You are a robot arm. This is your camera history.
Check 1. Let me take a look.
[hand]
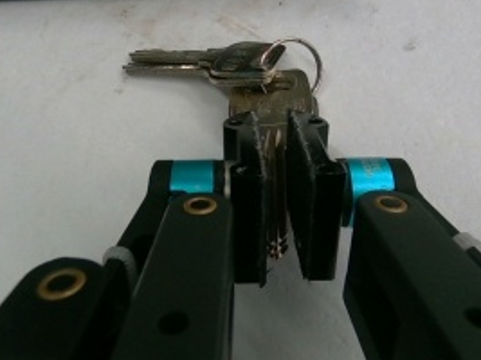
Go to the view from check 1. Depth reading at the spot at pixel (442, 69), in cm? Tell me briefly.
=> It's about 12.1cm away.
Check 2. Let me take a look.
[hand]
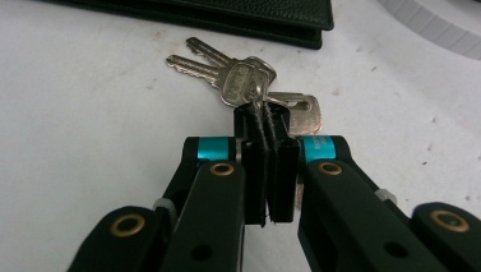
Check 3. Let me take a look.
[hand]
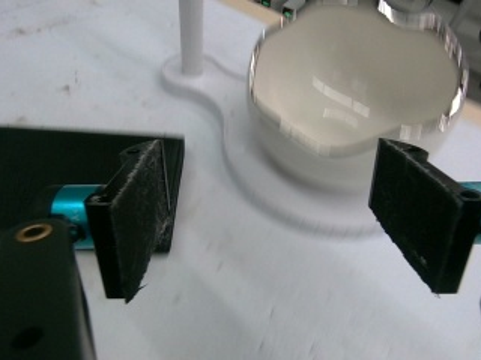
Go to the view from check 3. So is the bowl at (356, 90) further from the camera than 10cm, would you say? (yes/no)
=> yes
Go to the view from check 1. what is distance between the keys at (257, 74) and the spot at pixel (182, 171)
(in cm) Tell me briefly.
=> About 3.7cm.
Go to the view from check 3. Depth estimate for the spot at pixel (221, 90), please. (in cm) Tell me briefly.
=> It's 29.7cm away.
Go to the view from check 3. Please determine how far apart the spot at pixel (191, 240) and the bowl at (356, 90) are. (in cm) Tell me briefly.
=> About 17.3cm, straight-line.
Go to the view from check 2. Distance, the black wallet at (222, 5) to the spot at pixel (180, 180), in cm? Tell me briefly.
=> Around 10.0cm, point to point.
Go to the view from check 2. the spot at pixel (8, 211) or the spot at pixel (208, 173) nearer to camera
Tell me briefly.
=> The spot at pixel (208, 173), by the look of it.
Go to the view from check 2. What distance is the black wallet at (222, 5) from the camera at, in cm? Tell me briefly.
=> 14.0cm from the camera.
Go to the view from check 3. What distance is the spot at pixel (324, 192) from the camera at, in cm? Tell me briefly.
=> That's 23.4cm.
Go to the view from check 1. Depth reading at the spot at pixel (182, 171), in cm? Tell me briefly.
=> 8.8cm.
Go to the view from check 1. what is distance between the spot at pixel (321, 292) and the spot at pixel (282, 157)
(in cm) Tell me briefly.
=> That's roughly 3.5cm.
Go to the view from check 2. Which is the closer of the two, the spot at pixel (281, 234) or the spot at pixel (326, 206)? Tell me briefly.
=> The spot at pixel (326, 206) is the nearer one.
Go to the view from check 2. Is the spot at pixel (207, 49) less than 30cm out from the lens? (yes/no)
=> yes
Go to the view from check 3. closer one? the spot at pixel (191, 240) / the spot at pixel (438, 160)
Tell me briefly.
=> Closer: the spot at pixel (191, 240)
